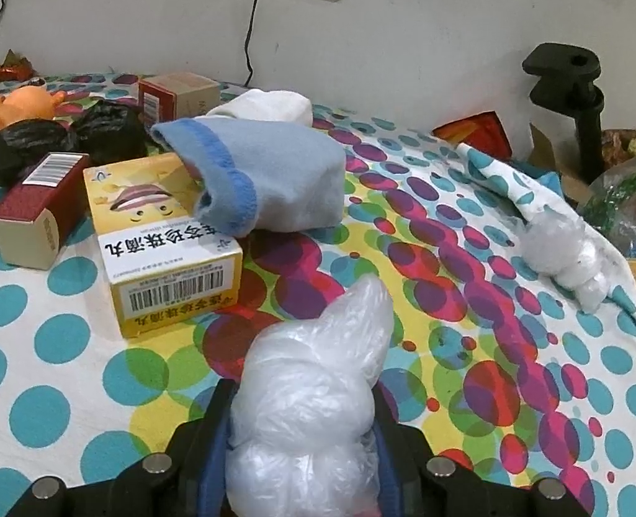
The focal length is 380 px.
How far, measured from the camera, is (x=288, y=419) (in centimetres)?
8.3

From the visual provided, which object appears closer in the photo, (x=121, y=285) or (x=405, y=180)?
(x=121, y=285)

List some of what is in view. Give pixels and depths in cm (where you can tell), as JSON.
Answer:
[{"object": "crumpled clear plastic bag", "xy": [314, 415]}, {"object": "dark red box", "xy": [38, 216], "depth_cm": 12.9}, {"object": "blue sock", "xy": [267, 176], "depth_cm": 14.6}, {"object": "yellow medicine box", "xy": [162, 247], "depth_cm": 12.9}, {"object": "orange toy", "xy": [19, 105], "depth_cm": 18.3}, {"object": "black clamp", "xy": [571, 92], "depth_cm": 28.2}]

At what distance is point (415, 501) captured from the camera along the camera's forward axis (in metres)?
0.06

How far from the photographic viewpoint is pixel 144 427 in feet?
0.35

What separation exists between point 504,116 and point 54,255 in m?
0.43

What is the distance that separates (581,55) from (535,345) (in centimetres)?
27.9

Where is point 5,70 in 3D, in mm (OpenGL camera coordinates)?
(-382, 250, -312)

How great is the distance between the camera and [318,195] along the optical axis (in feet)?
0.57

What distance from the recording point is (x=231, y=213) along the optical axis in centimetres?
13.0

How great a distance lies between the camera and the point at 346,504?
0.261 ft

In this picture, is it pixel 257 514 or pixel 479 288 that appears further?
pixel 479 288

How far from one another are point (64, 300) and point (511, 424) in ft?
0.66

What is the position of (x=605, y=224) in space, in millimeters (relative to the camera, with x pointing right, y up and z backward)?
(281, 40, -294)

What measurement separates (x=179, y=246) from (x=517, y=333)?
0.569 ft

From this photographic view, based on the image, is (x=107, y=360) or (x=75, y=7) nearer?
(x=107, y=360)

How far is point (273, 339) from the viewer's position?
0.10m

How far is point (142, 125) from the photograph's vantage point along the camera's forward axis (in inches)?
8.44
